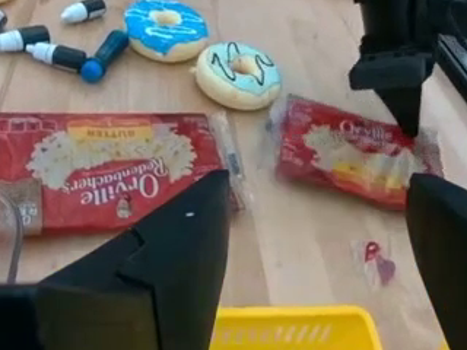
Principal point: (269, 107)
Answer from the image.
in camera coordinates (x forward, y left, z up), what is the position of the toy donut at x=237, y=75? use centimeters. (43.4, 3.1, 3.0)
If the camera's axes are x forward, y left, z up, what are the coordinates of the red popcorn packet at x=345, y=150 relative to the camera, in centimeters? (41.0, -6.4, -3.7)
